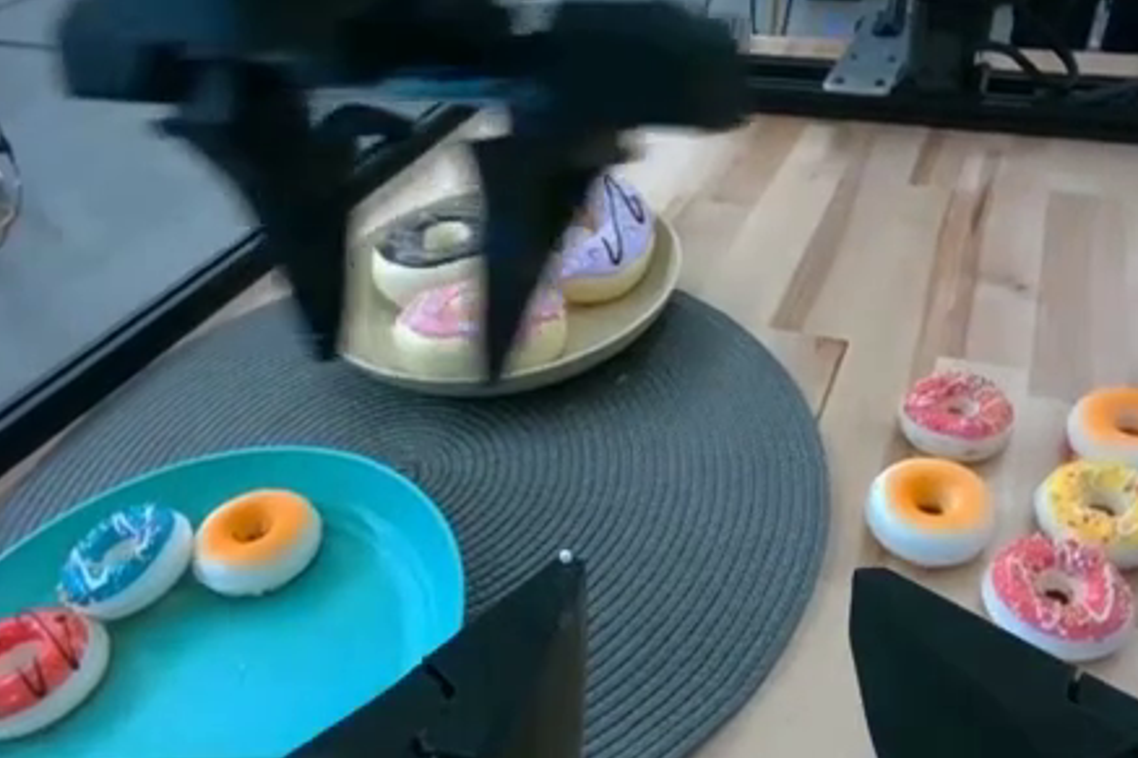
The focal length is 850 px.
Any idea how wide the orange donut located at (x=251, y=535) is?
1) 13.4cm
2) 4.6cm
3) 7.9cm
2) 4.6cm
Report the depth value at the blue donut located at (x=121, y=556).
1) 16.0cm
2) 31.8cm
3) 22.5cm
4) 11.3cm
2) 31.8cm
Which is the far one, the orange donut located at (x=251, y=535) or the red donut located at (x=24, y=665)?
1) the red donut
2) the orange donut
2) the orange donut
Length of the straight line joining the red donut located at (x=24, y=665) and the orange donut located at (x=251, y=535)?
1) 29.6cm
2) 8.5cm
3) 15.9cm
2) 8.5cm
